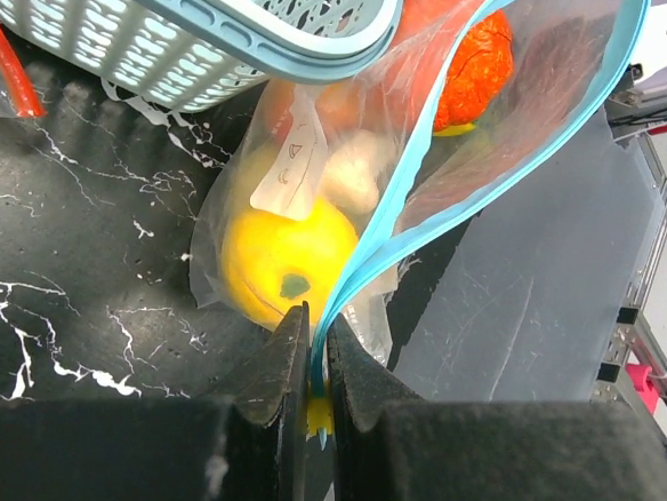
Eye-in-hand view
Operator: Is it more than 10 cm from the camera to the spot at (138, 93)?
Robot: Yes.
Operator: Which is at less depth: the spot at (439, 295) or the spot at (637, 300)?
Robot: spot at (439, 295)
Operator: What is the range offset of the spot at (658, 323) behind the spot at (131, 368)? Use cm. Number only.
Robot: 197.1
